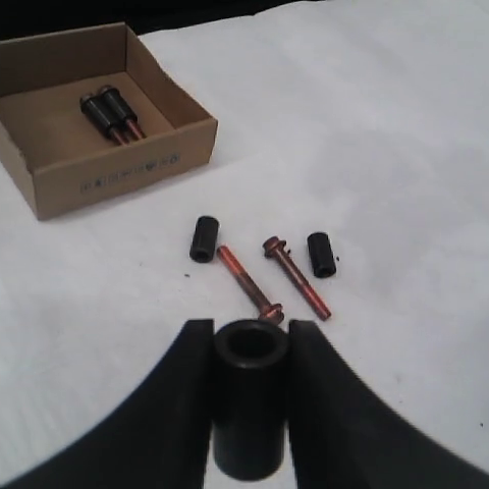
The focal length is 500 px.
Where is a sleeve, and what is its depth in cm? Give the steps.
Pixel: (251, 409)
Edges: (215, 400), (284, 401)
Apparent span = sqrt((284 - 215)^2 + (401 - 400)^2) = 69 px
Actual span ≈ 1.4 cm
Distance from the camera = focal length * actual span / apparent span = 500 * 1.4 / 69 = 10.1 cm
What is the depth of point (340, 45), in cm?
62.4
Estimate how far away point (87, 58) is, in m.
0.45
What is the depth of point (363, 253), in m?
0.41
